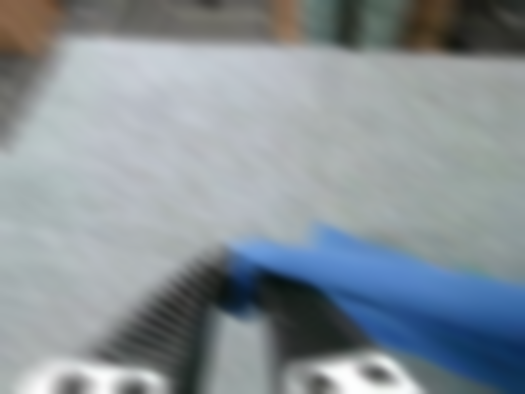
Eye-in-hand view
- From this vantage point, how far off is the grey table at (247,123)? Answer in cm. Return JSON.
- {"value_cm": 44.6}
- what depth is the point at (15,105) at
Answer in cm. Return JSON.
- {"value_cm": 167.8}
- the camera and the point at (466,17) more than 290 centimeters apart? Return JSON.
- {"value": false}
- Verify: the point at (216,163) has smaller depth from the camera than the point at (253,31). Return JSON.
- {"value": true}
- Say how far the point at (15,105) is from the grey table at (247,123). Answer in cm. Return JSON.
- {"value_cm": 165.4}
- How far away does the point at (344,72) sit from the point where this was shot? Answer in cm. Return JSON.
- {"value_cm": 45.6}
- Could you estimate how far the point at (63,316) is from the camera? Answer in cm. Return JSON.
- {"value_cm": 37.0}
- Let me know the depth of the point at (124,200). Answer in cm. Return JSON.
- {"value_cm": 42.5}
